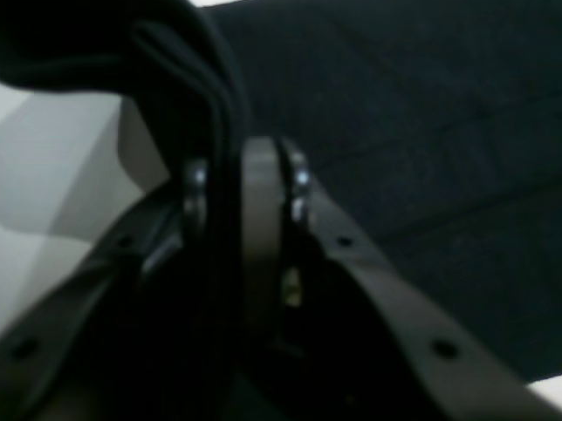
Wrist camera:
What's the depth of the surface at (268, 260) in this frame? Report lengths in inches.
Approx. 3.9 in

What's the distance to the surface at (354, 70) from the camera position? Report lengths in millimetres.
Approx. 190 mm

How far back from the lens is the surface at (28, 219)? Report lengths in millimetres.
Approx. 181 mm

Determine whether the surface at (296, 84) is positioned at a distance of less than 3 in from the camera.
No

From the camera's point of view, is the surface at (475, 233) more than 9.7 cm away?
Yes

